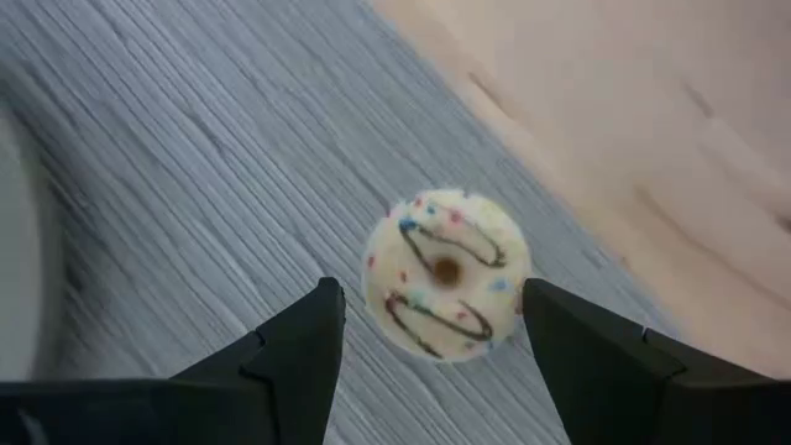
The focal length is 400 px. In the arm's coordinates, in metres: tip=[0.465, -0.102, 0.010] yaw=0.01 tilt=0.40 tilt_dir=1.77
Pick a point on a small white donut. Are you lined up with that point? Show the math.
Small white donut: at (446, 272)
Spot straight below the gripper: (435, 291)
Offset right in the image ≈ 0.003 m
Offset up in the image ≈ 0.005 m
Image right, in the arm's axes = (cos(yaw), sin(yaw)) = (cos(0.01), sin(0.01)) = (1.000, 0.010)
Image up, in the arm's axes = (-sin(yaw), cos(yaw)) = (-0.010, 1.000)
Move = offset right × image right + offset up × image up = 0.003 × (1.000, 0.010) + 0.005 × (-0.010, 1.000) = (0.003, 0.005) m
Goal = tip + move = (0.465, -0.102) + (0.003, 0.005) = (0.468, -0.097) m
Distance to move = √(0.003² + 0.005²) = 0.006 m
Lined up (within 0.02 m)? 0.006 < 0.02, so yes
